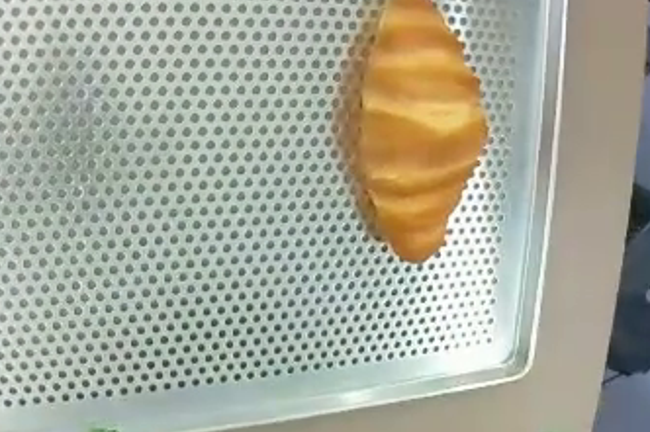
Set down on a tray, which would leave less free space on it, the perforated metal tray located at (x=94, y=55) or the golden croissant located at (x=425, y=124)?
The perforated metal tray
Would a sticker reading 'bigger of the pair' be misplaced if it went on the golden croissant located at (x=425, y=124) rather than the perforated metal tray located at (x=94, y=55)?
Yes
